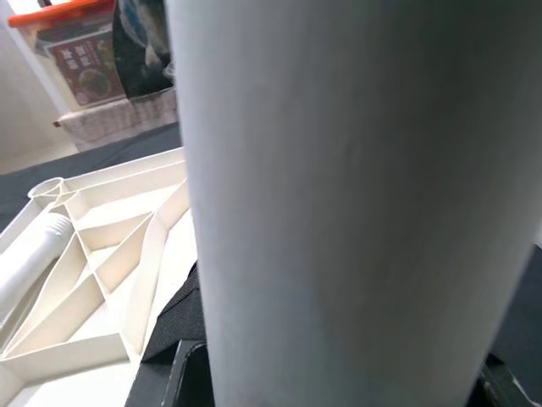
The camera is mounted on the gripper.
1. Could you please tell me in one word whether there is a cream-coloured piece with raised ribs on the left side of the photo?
Yes
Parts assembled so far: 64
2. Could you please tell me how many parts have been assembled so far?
So far, 64 parts have been assembled.
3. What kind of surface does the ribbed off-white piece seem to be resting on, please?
A dark cloth-like surface
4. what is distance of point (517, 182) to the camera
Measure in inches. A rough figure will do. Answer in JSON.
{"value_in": 2}
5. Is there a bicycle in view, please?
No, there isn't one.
